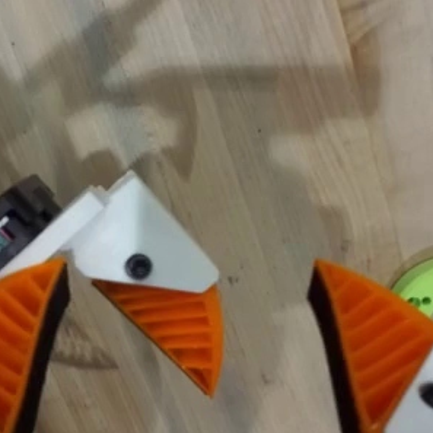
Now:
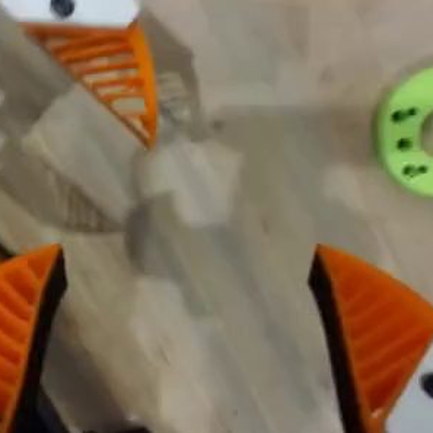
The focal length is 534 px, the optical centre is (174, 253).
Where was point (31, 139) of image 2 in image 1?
hidden
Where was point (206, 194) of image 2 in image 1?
hidden
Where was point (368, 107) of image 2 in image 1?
[381, 282]
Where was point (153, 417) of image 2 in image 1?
out of view
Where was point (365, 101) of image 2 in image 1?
[379, 276]
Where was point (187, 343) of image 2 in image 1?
out of view
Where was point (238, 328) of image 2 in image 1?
out of view
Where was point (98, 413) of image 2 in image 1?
out of view
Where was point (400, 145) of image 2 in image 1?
hidden
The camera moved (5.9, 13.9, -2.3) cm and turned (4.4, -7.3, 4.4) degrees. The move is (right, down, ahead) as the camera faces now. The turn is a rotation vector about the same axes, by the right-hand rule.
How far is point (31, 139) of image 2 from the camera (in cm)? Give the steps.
In image 1: hidden, so can't triangulate
Estimated depth ≈ 42.7 cm
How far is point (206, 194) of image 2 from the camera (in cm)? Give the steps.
In image 1: hidden, so can't triangulate
Estimated depth ≈ 41.1 cm
